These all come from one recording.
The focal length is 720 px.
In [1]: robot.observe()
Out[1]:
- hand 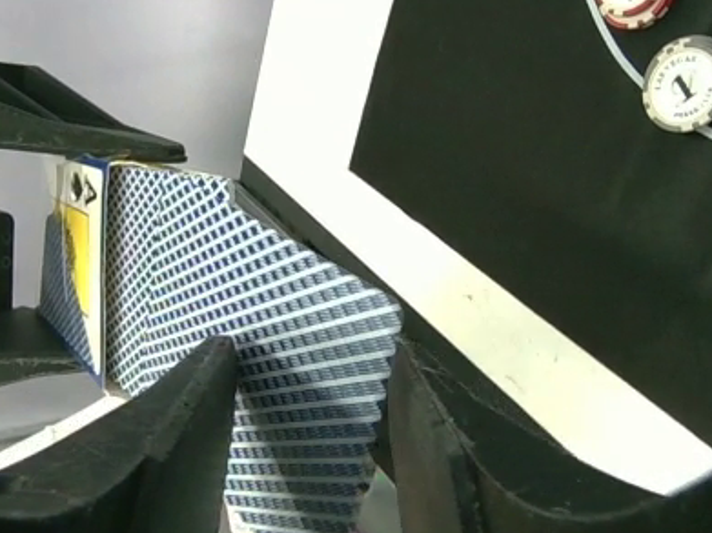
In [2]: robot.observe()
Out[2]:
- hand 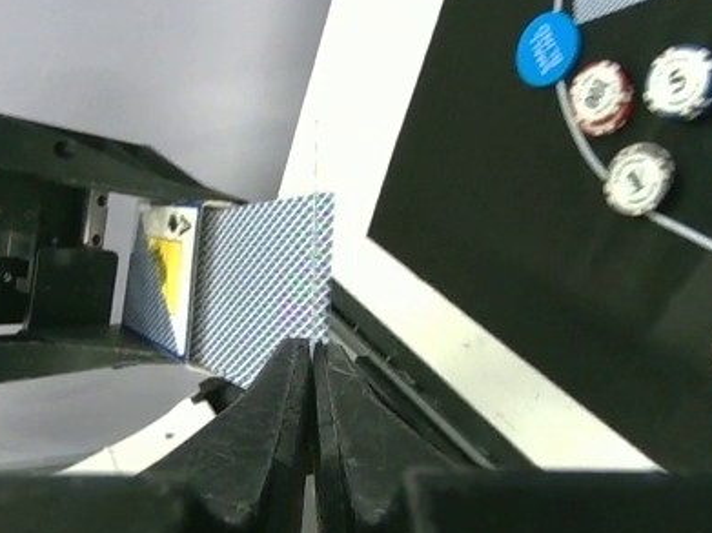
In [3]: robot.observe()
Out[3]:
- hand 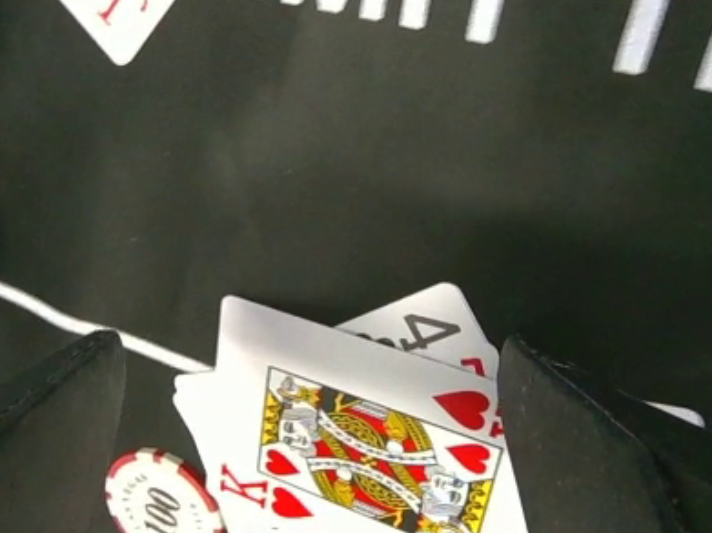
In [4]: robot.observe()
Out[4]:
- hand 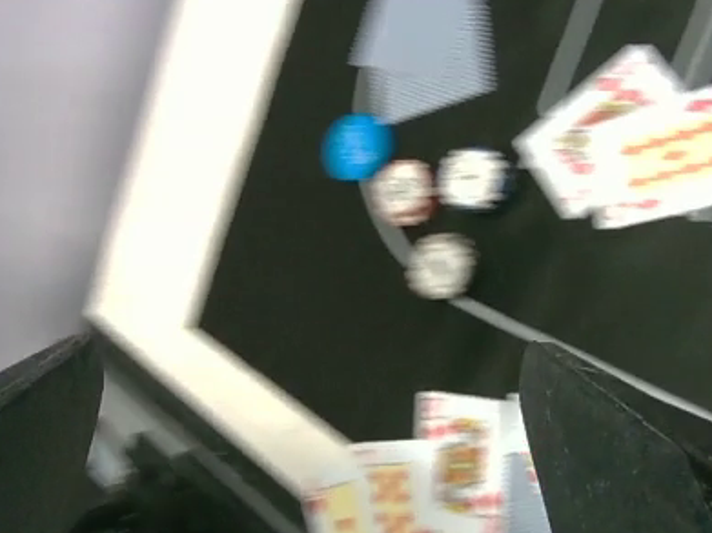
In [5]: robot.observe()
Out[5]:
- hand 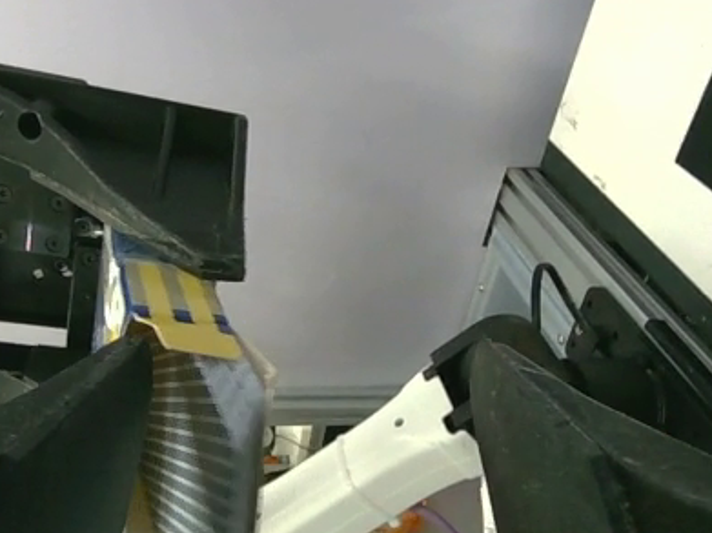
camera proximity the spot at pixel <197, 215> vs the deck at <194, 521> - the deck at <194, 521>
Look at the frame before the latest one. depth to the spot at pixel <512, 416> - 17.1 inches
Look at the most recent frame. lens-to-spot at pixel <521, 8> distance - 25.0 inches
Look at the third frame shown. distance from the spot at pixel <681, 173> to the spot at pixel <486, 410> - 2.5 inches
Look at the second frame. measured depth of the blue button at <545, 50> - 19.5 inches
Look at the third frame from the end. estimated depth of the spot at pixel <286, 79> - 5.9 inches
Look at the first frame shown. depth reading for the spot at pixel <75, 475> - 2.9 inches
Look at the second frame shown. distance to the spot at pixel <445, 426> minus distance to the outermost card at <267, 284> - 13.2 inches
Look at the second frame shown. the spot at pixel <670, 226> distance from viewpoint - 16.7 inches
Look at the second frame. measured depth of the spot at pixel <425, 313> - 23.4 inches
